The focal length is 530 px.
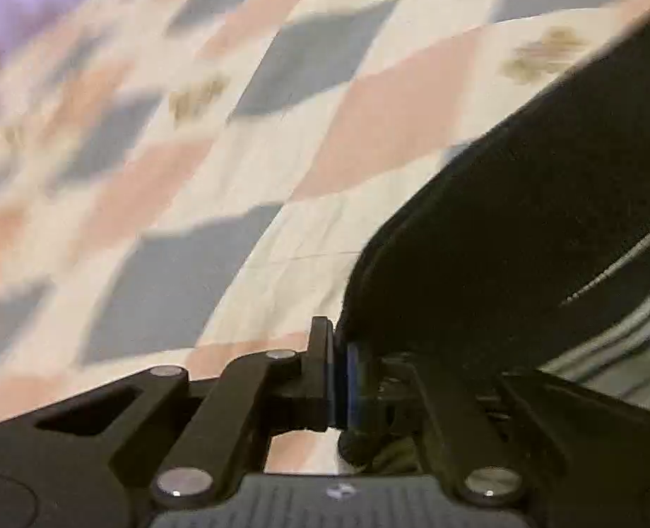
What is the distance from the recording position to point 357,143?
16.04 inches

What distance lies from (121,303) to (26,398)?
137 mm

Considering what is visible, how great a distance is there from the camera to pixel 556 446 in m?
0.07

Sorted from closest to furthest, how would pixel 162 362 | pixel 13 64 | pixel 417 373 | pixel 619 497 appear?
pixel 619 497 → pixel 417 373 → pixel 162 362 → pixel 13 64

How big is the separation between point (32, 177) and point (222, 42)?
304 millimetres

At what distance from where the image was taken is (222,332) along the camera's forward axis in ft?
1.21

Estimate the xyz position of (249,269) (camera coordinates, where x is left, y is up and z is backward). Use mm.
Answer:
(55, -4, -388)

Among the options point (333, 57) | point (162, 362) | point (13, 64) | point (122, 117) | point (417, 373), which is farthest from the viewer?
point (13, 64)

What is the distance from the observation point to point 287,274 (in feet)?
1.22

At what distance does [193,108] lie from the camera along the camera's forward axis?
53.3 centimetres

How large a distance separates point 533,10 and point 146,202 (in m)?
0.40

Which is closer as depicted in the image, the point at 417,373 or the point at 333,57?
the point at 417,373

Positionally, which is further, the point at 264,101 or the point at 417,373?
the point at 264,101

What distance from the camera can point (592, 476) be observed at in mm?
62

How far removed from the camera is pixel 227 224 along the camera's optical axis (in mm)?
421

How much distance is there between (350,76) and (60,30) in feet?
2.44

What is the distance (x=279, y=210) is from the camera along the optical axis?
15.93 inches

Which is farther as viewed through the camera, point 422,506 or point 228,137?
point 228,137

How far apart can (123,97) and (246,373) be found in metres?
0.61

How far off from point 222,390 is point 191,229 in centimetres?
36.0

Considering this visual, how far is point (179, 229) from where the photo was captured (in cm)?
44.2

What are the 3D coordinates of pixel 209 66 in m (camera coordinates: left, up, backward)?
(0.133, 0.222, -0.565)

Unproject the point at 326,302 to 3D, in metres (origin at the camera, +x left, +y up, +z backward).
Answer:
(-0.001, -0.025, -0.348)
